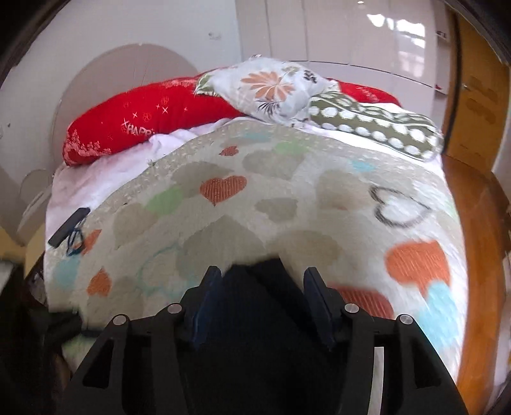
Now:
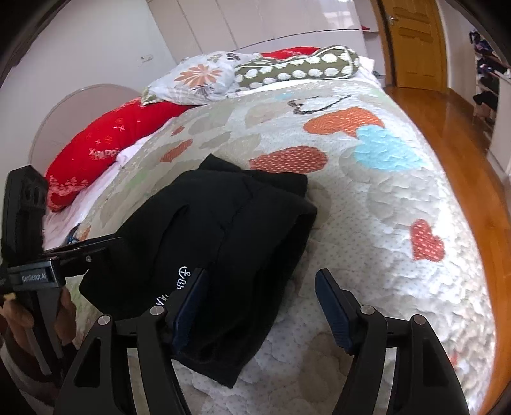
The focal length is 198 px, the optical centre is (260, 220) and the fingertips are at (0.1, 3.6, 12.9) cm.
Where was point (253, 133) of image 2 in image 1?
[327, 233]
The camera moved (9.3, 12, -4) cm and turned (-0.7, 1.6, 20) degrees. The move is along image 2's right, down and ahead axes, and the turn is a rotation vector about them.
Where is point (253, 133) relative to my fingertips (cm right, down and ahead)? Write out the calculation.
Same point in image 1: (327, 233)
Lens distortion: too large to triangulate
Depth by eye ≈ 29.8 cm
Right of the camera ≈ -1.2 cm
Down from the camera ≈ -14.1 cm
From the fingertips = (right, down, depth) − fingertips = (-1.2, -14.1, 29.8) − (0.1, 3.6, 12.9) = (-1.3, -17.7, 16.9) cm
Between the fingers? no
